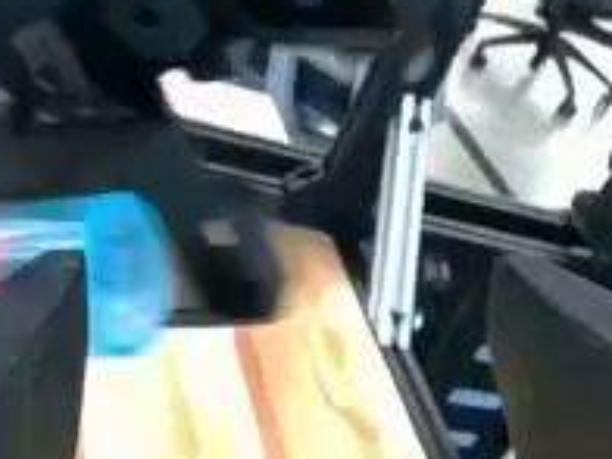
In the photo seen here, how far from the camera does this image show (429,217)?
721mm

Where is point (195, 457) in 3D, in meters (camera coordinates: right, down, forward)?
(-0.052, 0.102, 0.468)

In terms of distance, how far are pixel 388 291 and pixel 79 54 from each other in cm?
43.5

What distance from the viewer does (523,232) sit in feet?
2.496

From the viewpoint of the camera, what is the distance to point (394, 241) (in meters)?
0.622

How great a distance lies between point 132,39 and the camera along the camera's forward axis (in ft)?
0.643

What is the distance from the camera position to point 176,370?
0.512 metres

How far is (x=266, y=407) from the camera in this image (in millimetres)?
518

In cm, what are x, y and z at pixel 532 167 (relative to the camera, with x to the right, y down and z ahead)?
(70.7, -20.5, 328.1)

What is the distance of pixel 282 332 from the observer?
57.5cm

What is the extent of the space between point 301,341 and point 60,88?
1.274ft

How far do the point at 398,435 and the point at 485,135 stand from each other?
2.890m

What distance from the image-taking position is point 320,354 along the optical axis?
1.880 feet

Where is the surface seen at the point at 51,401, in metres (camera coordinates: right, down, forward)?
(-0.022, 0.015, 0.088)

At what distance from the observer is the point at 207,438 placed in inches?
18.98

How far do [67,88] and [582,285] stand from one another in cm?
12.8
